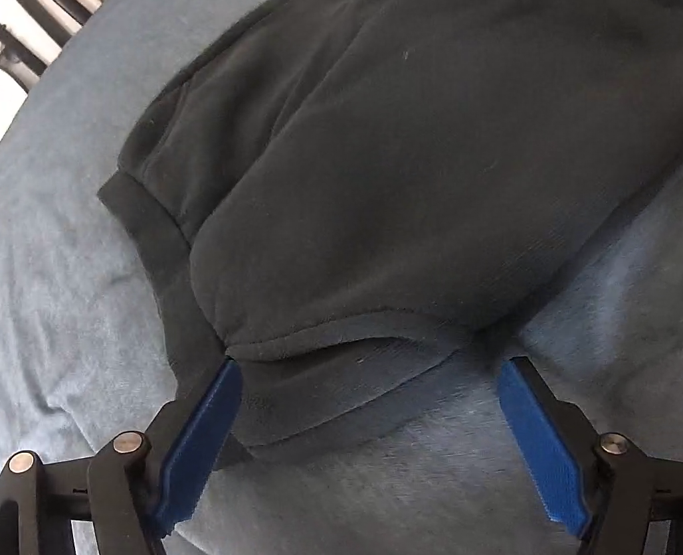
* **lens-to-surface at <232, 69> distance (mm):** 254
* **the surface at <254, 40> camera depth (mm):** 267
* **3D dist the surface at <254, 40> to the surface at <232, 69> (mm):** 36
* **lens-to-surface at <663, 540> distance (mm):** 69
